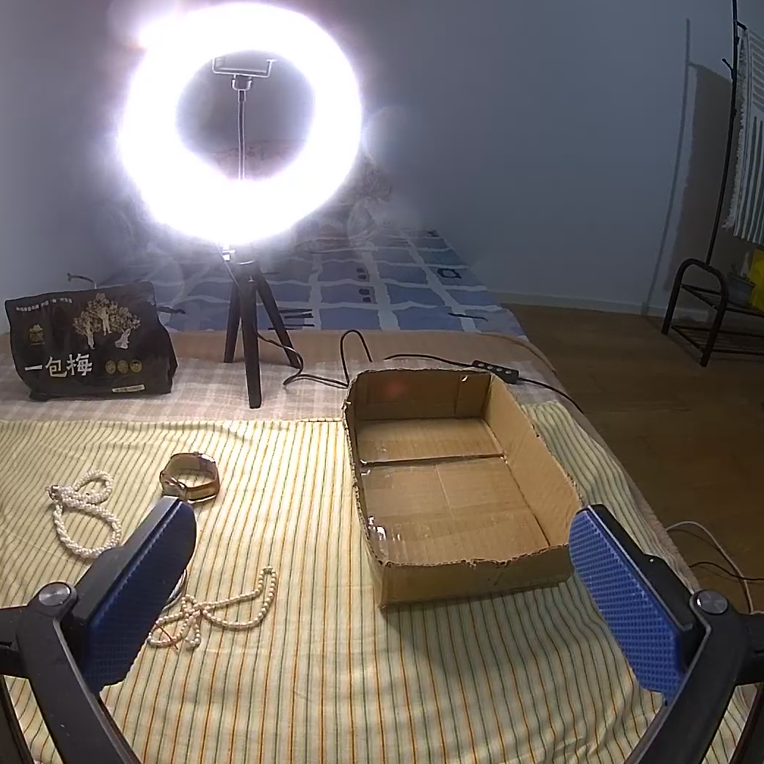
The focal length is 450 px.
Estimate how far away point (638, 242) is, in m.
1.836
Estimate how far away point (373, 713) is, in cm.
23.3
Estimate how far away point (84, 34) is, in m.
0.707
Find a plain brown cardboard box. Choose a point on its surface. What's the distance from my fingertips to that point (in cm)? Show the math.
Where the fingertips would meet: pixel (382, 494), depth ≈ 12.9 cm
Plain brown cardboard box: pixel (530, 439), depth ≈ 42.5 cm
Forward = object depth - fingertip depth = 42.5 - 12.9 = 29.6 cm
Right of the fingertips ≈ 14.8 cm
Down from the fingertips ≈ 3.3 cm
Distance = sqrt(forward^2 + right^2 + down^2) = sqrt(29.6^2 + 14.8^2 + 3.3^2) = 33.3 cm
